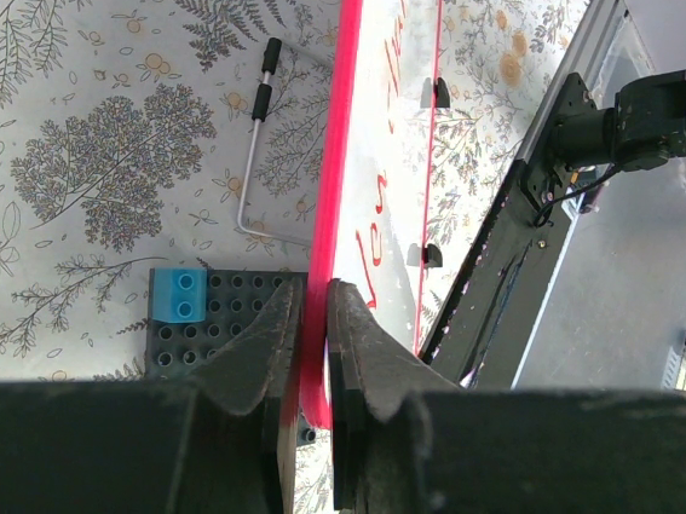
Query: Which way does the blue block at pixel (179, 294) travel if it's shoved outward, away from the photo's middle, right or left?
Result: Left.
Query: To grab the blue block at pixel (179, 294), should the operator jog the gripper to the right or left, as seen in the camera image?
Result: Left.
